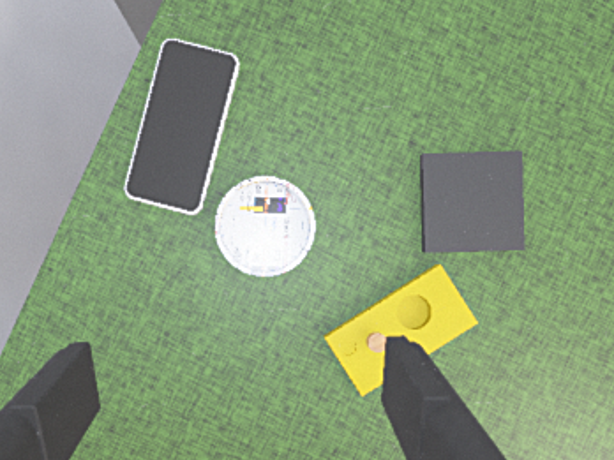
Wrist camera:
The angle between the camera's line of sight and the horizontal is 83°.
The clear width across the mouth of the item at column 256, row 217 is 0.078 m.
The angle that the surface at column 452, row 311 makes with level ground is 0°.
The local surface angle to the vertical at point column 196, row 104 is 90°.
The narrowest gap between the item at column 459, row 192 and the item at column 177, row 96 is 0.174 m.
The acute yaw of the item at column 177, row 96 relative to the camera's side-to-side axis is 75°.
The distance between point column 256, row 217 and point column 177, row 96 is 0.126 m.
